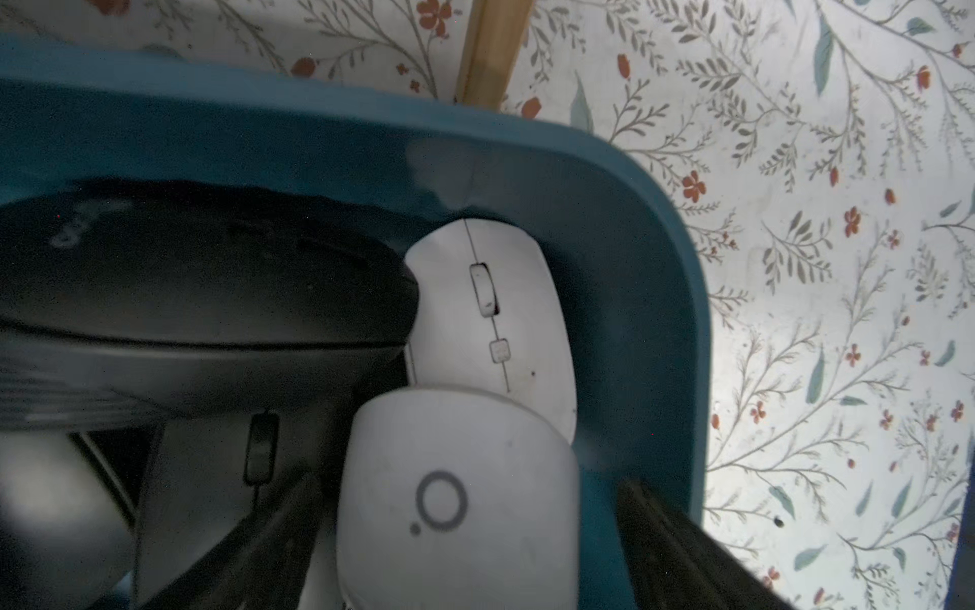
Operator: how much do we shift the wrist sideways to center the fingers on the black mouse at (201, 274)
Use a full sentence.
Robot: The left-right offset of the black mouse at (201, 274) with respect to the end effector is 55 mm left.
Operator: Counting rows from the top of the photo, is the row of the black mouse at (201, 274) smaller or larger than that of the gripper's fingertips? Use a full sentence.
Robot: The row number is smaller for the black mouse at (201, 274).
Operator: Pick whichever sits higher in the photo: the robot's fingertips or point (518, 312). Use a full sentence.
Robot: Point (518, 312) is higher in the photo.
